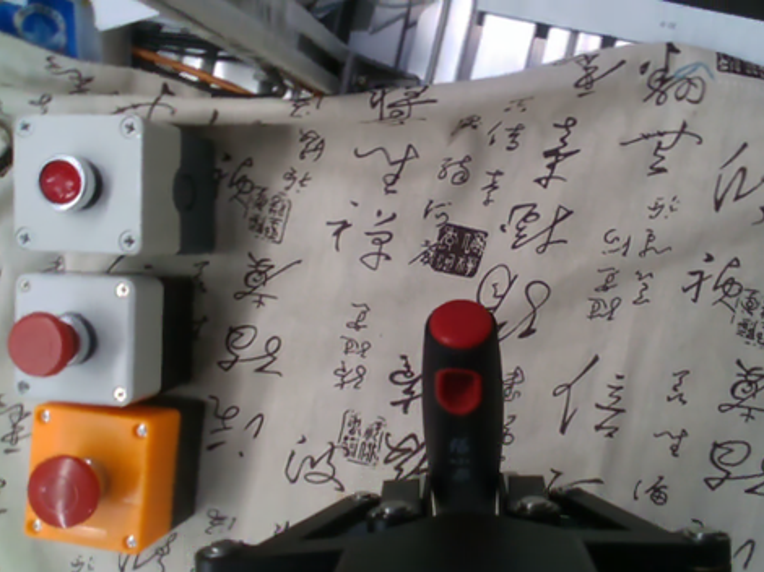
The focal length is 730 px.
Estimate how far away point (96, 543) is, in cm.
41.8
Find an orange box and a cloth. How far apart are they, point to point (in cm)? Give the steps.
Orange box: pixel (122, 439), depth ≈ 41.3 cm
Cloth: pixel (704, 216), depth ≈ 42.4 cm
Gap in the image plane ≈ 35.3 cm
Depth gap = 42.4 - 41.3 = 1.1 cm
Distance = sqrt(gap in the image plane^2 + depth gap^2) = sqrt(35.3^2 + 1.1^2) = 35.3 cm
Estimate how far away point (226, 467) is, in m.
0.47
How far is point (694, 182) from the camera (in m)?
0.43
